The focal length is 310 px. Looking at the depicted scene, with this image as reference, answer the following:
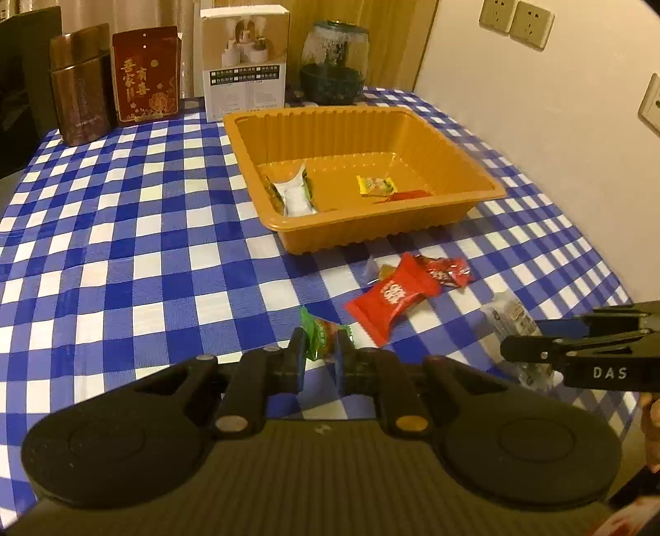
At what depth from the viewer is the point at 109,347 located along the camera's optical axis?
187mm

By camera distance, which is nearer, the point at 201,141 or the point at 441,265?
the point at 441,265

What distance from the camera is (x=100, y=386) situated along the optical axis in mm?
165

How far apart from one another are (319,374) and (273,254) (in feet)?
0.389

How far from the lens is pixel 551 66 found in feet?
1.142

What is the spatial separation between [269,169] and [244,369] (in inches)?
12.58

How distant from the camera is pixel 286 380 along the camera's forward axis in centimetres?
9.1

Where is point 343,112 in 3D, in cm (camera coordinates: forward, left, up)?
(37.2, -2.9, 19.5)

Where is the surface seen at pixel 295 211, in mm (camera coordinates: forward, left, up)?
(285, 24, 46)

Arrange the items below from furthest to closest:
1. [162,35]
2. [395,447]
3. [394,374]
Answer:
[162,35] → [394,374] → [395,447]

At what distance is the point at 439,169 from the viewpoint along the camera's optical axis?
0.370m

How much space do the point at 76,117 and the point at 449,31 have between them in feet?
2.533

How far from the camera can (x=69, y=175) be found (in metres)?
0.309

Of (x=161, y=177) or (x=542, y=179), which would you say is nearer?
(x=161, y=177)

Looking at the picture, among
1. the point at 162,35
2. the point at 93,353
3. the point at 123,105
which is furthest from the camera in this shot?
the point at 123,105

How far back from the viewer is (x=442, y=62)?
1.909ft

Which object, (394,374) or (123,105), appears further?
(123,105)

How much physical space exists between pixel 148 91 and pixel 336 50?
32.1 cm

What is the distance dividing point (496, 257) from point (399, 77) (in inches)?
22.31

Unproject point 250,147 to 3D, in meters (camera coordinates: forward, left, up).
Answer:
(0.348, 0.086, 0.137)

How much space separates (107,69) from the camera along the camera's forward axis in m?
0.323

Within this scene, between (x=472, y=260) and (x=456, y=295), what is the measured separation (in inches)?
2.37

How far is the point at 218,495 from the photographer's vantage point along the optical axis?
0.127 ft
